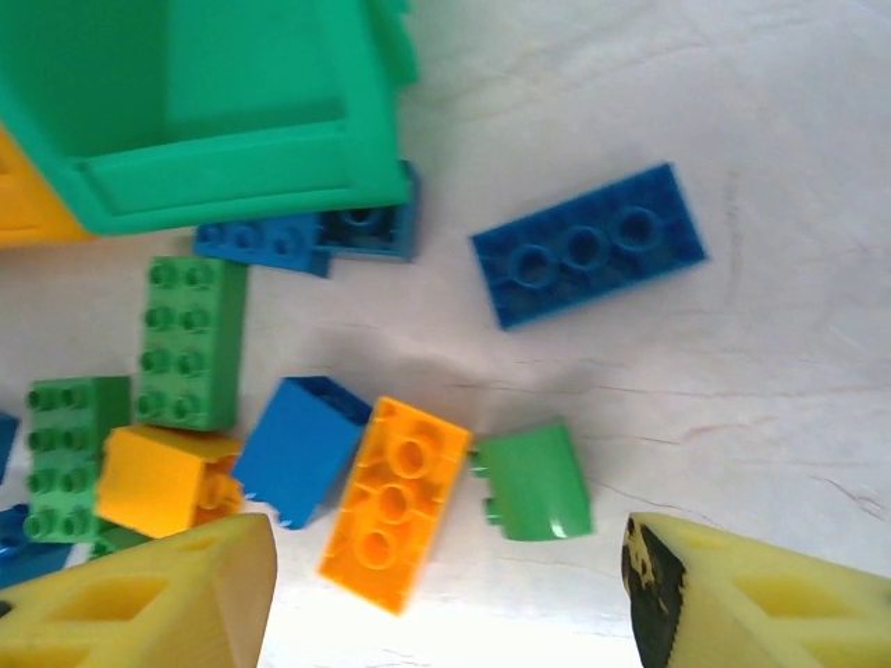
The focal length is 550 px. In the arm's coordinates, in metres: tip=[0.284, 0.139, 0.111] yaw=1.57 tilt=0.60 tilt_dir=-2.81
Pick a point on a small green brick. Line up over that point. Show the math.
Small green brick: at (190, 361)
Going straight down, the gripper lands at: (501, 477)
Error right in the image ≈ -0.112 m
Error up in the image ≈ 0.038 m
Image right, in the arm's axes = (cos(yaw), sin(yaw)) = (cos(1.57), sin(1.57)) = (0.001, 1.000)
Image up, in the arm's axes = (-sin(yaw), cos(yaw)) = (-1.000, 0.001)
Move = error right × image right + error up × image up = -0.112 × (0.001, 1.000) + 0.038 × (-1.000, 0.001) = (-0.038, -0.112) m
Goal = tip + move = (0.284, 0.139) + (-0.038, -0.112) = (0.246, 0.027) m
Distance to move = √((-0.038)² + (-0.112)²) = 0.118 m
Lined up to begin with (within 0.02 m)? 0.118 ≥ 0.02, so no
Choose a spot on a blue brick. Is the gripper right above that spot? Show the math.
Blue brick: at (617, 237)
Going straight down, the gripper lands at: (501, 477)
Error right in the image ≈ 0.037 m
Error up in the image ≈ 0.071 m
Image right, in the arm's axes = (cos(yaw), sin(yaw)) = (cos(1.57), sin(1.57)) = (0.001, 1.000)
Image up, in the arm's axes = (-sin(yaw), cos(yaw)) = (-1.000, 0.001)
Move = error right × image right + error up × image up = 0.037 × (0.001, 1.000) + 0.071 × (-1.000, 0.001) = (-0.071, 0.037) m
Goal = tip + move = (0.284, 0.139) + (-0.071, 0.037) = (0.213, 0.176) m
Distance to move = √((-0.071)² + 0.037²) = 0.080 m
Lined up (within 0.02 m)? 0.080 ≥ 0.02, so no
